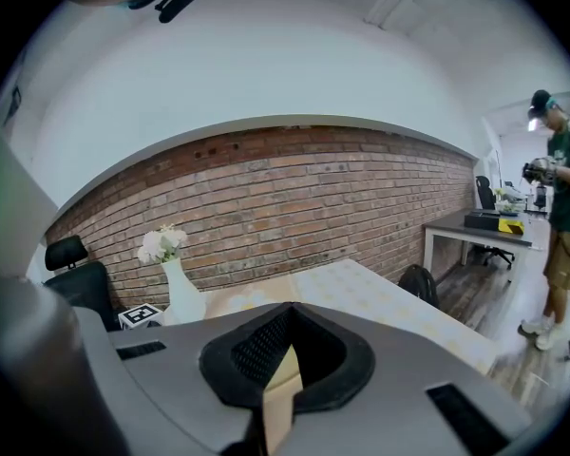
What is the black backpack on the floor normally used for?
Carrying belongings
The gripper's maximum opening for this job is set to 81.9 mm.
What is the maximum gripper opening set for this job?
The maximum gripper opening is set to 81.9 mm.
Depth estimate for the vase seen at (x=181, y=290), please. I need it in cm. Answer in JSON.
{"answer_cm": 34.4}
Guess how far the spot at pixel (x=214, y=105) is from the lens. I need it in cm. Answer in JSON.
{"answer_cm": 48.0}
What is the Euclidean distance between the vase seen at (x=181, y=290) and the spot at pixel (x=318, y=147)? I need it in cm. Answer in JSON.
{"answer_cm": 84.8}
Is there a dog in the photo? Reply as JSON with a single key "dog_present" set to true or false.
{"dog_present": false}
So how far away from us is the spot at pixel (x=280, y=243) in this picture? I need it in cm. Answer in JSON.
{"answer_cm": 72.7}
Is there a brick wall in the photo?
Yes, a brick wall runs across the room.
